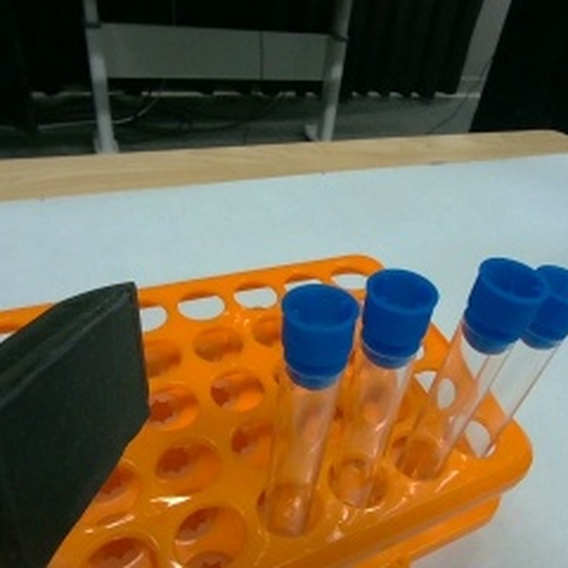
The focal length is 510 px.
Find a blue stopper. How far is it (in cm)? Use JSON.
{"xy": [318, 304], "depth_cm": 10.9}
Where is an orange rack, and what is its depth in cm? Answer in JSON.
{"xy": [171, 514], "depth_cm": 13.8}
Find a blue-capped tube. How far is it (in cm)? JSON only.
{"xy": [401, 294], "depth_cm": 11.9}
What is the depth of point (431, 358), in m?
0.202
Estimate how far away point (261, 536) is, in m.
0.138
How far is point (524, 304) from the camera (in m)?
0.111
